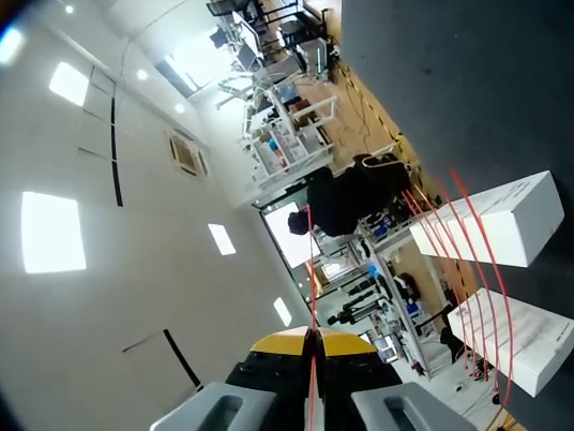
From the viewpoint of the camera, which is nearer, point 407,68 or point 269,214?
point 407,68

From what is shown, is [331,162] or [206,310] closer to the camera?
[206,310]

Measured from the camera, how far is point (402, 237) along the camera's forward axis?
1.788m

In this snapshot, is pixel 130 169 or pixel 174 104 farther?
pixel 174 104

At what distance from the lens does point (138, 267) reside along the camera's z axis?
5.751 feet

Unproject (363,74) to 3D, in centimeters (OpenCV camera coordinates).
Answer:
(17.2, -34.6, 44.7)

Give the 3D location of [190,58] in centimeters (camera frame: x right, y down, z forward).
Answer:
(-242.8, -375.0, 407.2)

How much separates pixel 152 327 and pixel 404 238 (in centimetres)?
233.5

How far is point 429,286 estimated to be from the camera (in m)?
2.672

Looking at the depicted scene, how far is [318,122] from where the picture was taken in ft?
10.595

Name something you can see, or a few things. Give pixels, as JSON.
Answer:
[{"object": "thin red tape strand", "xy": [313, 307]}]

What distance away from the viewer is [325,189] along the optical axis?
5.103 ft

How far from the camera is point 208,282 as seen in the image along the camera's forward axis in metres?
2.791

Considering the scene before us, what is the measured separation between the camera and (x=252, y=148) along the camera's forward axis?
476.5 centimetres

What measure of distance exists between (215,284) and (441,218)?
307.6 cm

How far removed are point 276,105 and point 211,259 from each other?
2.373 meters

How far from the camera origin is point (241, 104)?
5121 millimetres

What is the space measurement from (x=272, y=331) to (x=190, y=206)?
2.595 metres
